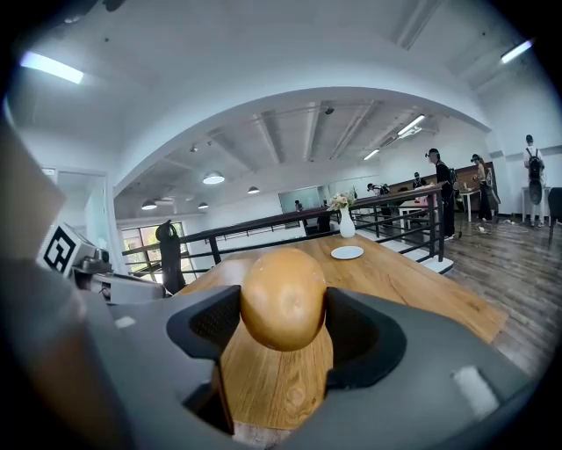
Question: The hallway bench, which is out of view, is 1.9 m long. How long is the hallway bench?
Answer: 1.9 m

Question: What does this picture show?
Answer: A gripper holds a round, orange-coloured object above a wooden table in a large white room with people in the background.

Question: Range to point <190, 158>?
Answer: ~3664mm.

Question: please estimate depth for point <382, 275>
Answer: ~351mm.

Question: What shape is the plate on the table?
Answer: Round

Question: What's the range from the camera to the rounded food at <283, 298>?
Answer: ~76mm.

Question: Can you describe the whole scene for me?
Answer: A wide-angle view looks past two dark gripper fingers holding a round orange-coloured item over a wooden table, where a white vase of flowers and a white plate also sit. Behind a dark railing is a bright, white-walled room with ceiling lights. Several people in dark clothing and caps stand on the right, on a wood-look floor.

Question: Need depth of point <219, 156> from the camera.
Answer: ~4153mm.

